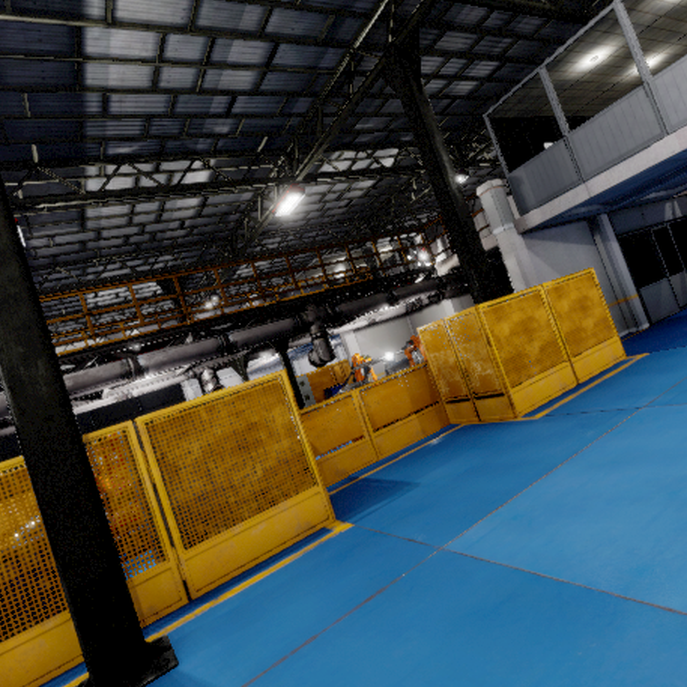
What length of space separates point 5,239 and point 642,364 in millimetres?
10436

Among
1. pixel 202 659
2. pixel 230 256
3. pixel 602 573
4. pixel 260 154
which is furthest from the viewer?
pixel 230 256

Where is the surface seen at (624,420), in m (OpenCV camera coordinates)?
(3.94, 1.06, 6.42)

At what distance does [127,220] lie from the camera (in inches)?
676

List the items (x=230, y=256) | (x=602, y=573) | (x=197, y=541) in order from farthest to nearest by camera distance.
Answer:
(x=230, y=256) > (x=197, y=541) > (x=602, y=573)

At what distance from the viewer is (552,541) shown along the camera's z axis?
13.3 feet

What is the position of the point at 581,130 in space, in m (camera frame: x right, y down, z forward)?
(5.48, -4.91, 10.34)

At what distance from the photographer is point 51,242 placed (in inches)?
669

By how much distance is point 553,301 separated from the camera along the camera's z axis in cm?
996

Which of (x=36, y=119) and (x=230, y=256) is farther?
(x=230, y=256)

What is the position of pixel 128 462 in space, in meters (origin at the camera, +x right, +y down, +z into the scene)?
(-2.60, 1.44, 6.28)

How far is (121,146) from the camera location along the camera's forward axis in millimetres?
12712

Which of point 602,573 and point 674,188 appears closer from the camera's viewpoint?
point 602,573

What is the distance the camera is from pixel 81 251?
731 inches

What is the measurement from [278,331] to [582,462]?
840cm

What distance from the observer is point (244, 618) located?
4.99 m

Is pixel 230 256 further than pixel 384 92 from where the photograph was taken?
Yes

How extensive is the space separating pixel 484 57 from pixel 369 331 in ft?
41.2

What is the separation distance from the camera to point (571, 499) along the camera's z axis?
4.68 meters

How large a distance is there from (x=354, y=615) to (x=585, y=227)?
13.9m

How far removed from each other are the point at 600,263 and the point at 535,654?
1403 cm

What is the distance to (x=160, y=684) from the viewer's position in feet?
14.3

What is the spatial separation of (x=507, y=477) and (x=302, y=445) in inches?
111
